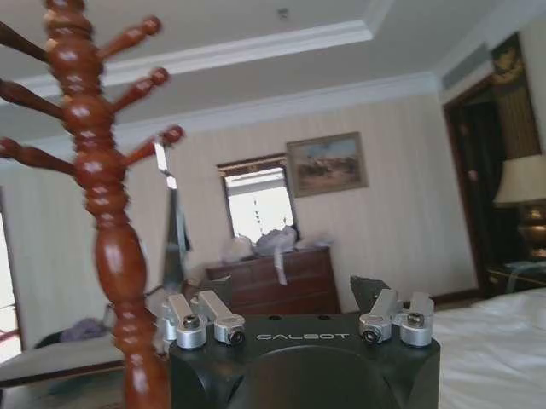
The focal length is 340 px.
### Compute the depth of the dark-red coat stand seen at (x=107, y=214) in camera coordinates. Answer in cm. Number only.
55.0

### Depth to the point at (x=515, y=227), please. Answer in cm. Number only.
330.2

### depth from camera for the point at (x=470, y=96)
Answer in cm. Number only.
320.1

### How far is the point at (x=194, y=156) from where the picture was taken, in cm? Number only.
366.9

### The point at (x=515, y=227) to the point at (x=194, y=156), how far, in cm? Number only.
337.3

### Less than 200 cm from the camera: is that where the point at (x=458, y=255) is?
no

